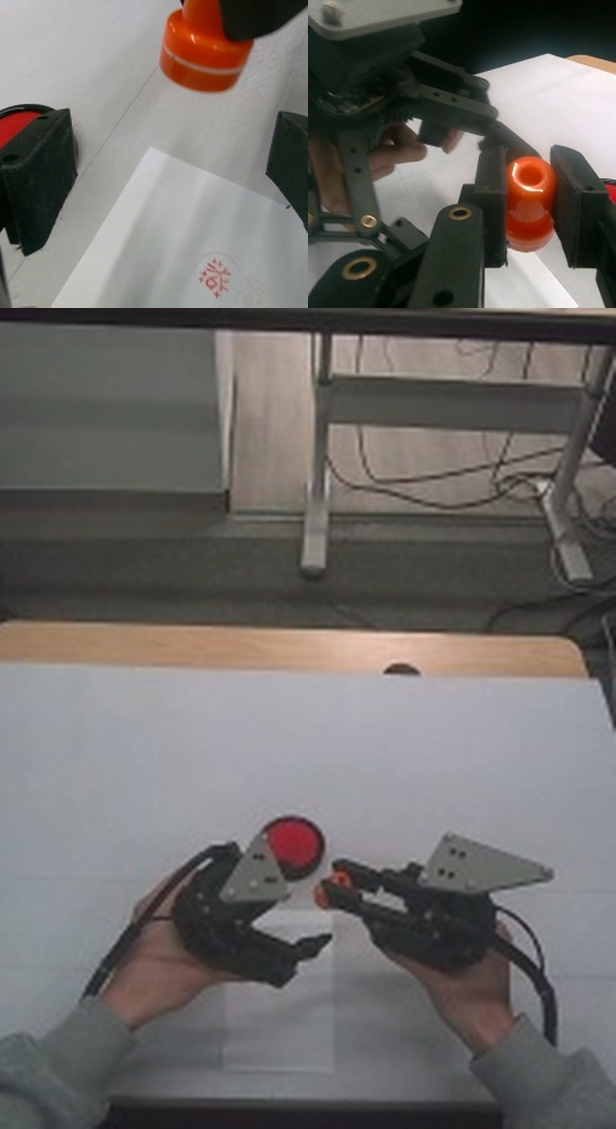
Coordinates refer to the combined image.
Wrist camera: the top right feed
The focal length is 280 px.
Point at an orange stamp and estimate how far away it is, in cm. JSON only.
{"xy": [529, 222], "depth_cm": 9.2}
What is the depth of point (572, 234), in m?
0.075
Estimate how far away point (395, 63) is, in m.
0.141
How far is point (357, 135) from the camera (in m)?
0.128
